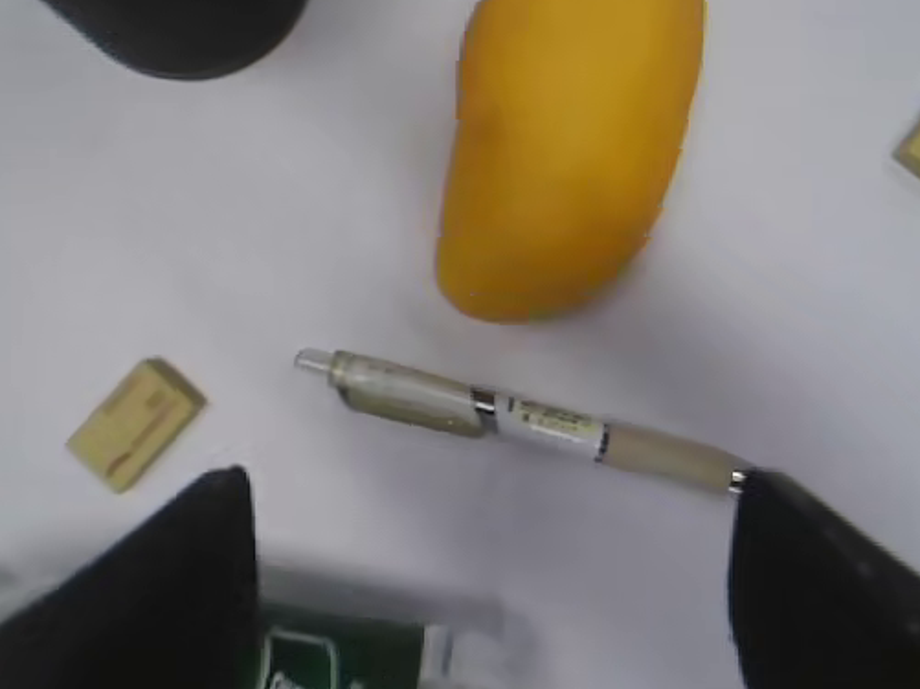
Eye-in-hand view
### If I wanted my jaws lined up with the eraser, how far would I slide sideways? Use cm.
9.6 centimeters left

### From fingertips to the beige pen, what's the distance? Use cm.
14.0 centimeters

### 5 centimeters forward along the gripper axis — would that still leave it short of the eraser?
yes

